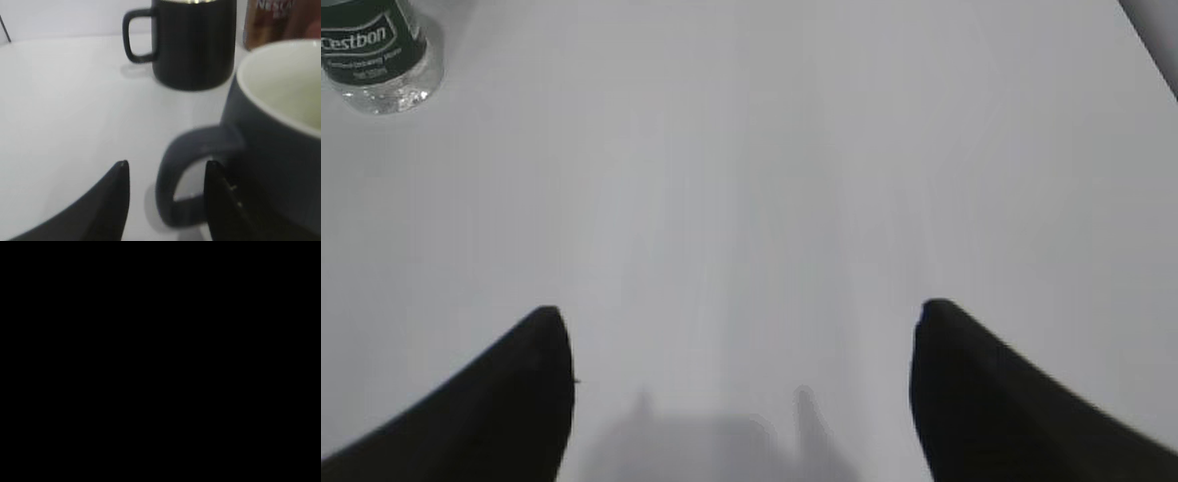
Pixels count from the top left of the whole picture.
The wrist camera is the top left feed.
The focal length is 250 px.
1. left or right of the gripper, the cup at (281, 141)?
right
